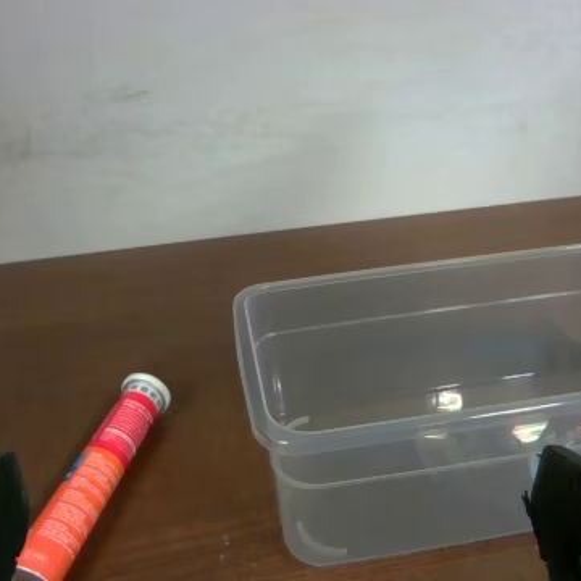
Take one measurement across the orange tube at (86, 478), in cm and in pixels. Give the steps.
Real size: about 2.5 cm
Edge pixels: (71, 470), (110, 493)
Size in pixels = sqrt((110 - 71)^2 + (493 - 470)^2) = 45 px
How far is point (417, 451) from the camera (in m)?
0.221
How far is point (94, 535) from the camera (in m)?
0.286
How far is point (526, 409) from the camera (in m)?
0.220
